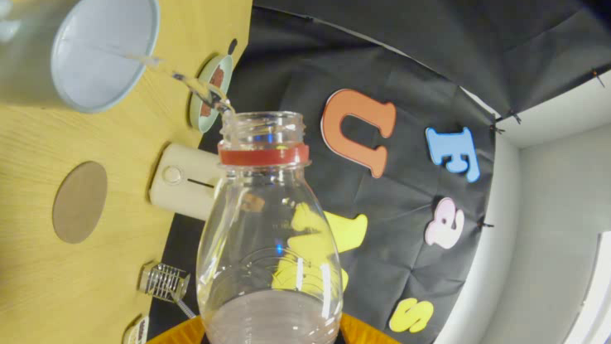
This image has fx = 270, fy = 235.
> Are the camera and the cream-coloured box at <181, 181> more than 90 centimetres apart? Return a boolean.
false
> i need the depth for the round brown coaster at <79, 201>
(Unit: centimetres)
21.7 centimetres
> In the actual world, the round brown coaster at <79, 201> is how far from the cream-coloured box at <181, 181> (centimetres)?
20.2 centimetres
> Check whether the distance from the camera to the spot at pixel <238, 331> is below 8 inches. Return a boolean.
true
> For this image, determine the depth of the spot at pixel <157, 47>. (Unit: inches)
11.2 inches
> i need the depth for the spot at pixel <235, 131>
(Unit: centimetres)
9.0 centimetres
